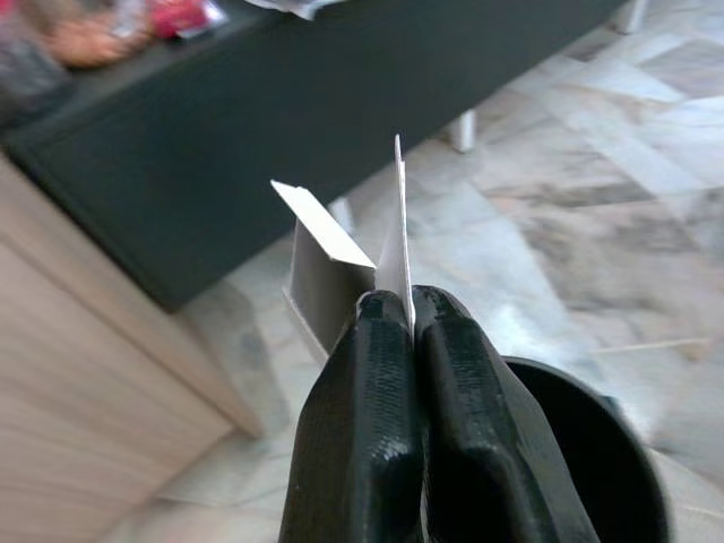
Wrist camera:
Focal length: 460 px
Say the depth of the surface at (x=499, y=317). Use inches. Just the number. 35.2
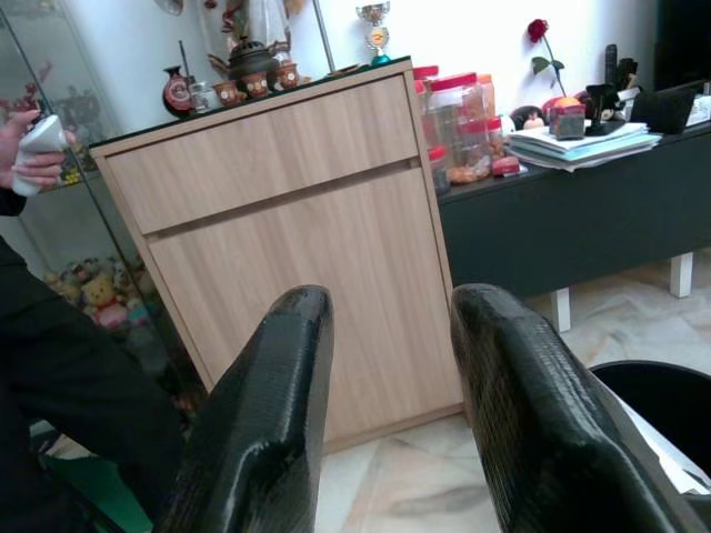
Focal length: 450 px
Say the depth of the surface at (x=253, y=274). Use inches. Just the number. 36.0
